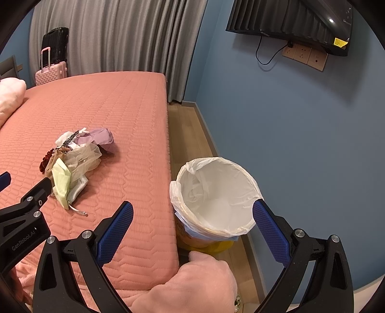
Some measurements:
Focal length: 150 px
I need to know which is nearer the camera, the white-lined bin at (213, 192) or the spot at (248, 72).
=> The white-lined bin at (213, 192).
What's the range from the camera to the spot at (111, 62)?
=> 1240 mm.
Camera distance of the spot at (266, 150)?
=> 681 mm.
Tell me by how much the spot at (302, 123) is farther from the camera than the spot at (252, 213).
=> 78 mm.
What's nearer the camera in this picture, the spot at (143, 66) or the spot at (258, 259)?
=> The spot at (258, 259).
